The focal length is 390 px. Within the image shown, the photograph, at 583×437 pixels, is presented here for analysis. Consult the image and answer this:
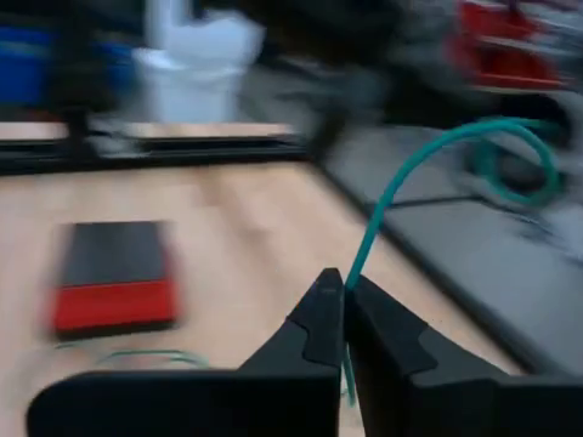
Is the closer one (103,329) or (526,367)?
(103,329)

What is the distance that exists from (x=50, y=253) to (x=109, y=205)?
105 millimetres

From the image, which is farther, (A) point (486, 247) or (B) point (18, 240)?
(A) point (486, 247)

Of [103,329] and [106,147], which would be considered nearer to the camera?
[103,329]

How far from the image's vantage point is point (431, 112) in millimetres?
237

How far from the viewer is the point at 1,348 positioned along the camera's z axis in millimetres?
322

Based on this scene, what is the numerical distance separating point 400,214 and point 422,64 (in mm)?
2069

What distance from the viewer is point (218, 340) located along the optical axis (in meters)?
0.363

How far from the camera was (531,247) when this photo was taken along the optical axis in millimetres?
2152

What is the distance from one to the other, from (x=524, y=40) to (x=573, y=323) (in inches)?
83.02

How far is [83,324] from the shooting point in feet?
1.104

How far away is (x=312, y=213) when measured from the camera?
0.583 meters

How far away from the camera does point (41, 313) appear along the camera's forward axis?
356 millimetres

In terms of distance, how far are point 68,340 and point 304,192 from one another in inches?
15.37

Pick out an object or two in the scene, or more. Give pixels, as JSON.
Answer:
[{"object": "teal cord", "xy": [358, 259]}]

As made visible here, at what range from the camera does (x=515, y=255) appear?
6.726ft

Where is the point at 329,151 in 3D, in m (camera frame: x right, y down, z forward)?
(0.020, -0.034, 0.200)

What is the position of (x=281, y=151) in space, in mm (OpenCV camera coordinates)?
(-17, -122, 712)
